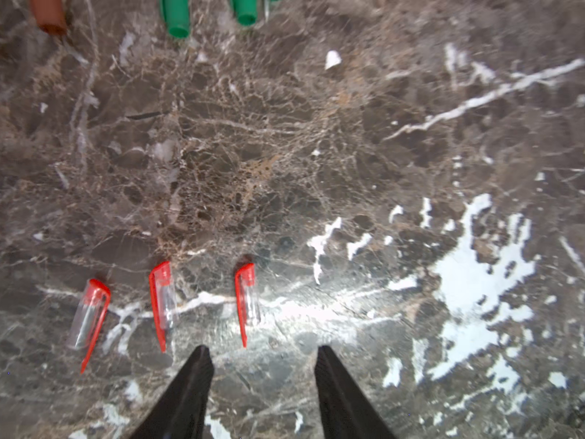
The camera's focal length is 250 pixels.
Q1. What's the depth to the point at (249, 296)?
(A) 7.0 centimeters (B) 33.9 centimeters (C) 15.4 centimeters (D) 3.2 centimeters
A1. C

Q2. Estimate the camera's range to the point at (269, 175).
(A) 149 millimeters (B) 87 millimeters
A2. A

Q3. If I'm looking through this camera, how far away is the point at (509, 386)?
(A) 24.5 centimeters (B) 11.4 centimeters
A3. A

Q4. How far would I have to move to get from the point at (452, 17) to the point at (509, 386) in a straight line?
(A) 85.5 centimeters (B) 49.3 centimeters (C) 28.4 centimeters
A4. C

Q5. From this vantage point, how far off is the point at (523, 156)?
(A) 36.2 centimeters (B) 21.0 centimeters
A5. B

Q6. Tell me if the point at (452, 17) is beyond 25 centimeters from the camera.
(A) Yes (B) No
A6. B

